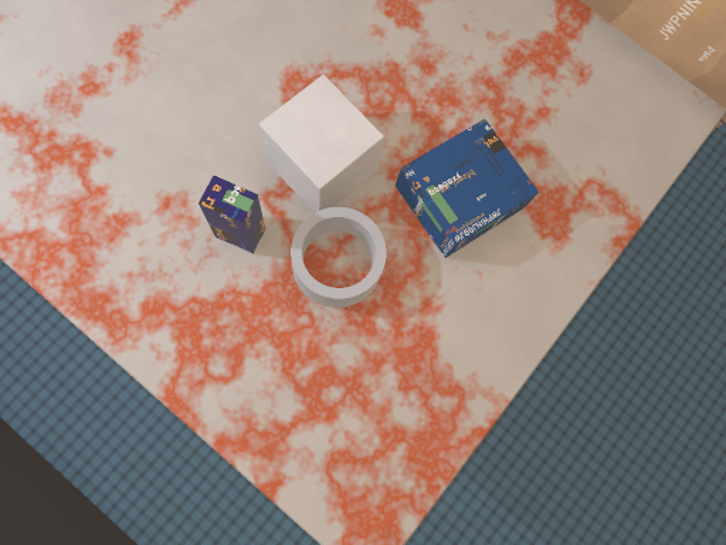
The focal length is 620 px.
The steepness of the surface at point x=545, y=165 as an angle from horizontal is 0°.
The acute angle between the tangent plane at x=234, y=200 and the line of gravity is 90°.
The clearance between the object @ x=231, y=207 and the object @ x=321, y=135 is 5 cm.
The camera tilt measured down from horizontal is 75°.
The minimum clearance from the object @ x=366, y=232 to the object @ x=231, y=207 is 4 cm.
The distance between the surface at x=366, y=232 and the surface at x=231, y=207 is 15 cm.
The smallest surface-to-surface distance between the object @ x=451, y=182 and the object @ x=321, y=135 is 3 cm.
